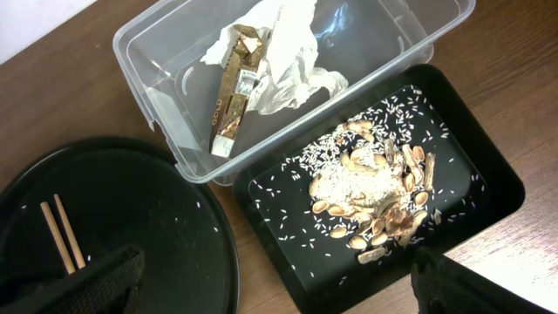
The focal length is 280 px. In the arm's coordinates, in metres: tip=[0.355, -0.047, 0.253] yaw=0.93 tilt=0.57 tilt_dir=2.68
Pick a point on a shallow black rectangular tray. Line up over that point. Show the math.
Shallow black rectangular tray: at (330, 283)
Where the gripper would land: (301, 211)
Error right in the picture ≈ 0.034 m
Error up in the picture ≈ -0.083 m
Picture right, in the arm's axes = (cos(yaw), sin(yaw)) = (cos(0.93), sin(0.93)) = (0.598, 0.802)
Picture up, in the arm's axes = (-sin(yaw), cos(yaw)) = (-0.802, 0.598)
Move = error right × picture right + error up × picture up = 0.034 × (0.598, 0.802) + (-0.083) × (-0.802, 0.598) = (0.087, -0.022) m
New position = tip + move = (0.355, -0.047) + (0.087, -0.022) = (0.442, -0.069) m
Length of the move = √(0.087² + (-0.022)²) = 0.090 m
Lined up before moving (within 0.02 m)? 0.090 ≥ 0.02, so no
